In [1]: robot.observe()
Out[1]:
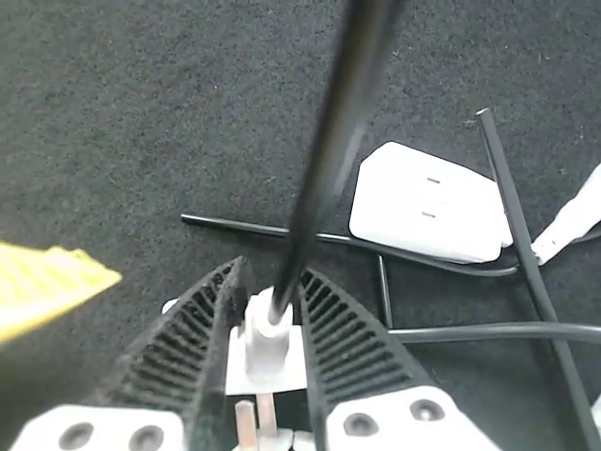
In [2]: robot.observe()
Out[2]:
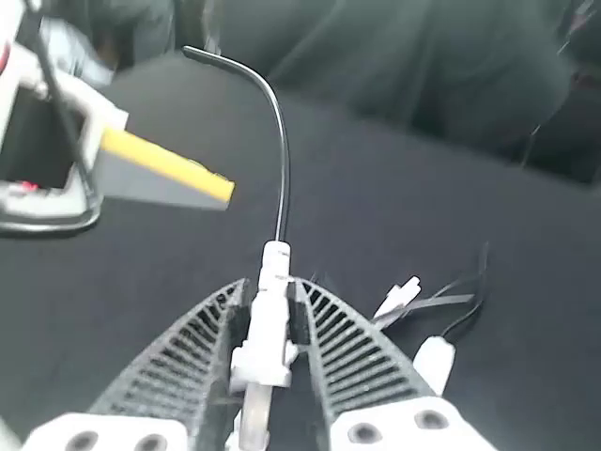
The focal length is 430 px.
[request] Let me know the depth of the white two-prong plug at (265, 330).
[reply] Roughly 0.114 metres from the viewpoint.
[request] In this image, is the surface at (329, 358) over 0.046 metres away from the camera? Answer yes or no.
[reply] Yes.
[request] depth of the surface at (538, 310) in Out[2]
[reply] It's 0.320 metres away.
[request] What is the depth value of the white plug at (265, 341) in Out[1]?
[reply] I'd estimate 0.108 metres.
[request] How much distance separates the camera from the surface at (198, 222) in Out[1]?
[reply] I'd say 0.160 metres.
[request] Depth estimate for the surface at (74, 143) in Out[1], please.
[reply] Roughly 0.168 metres from the viewpoint.
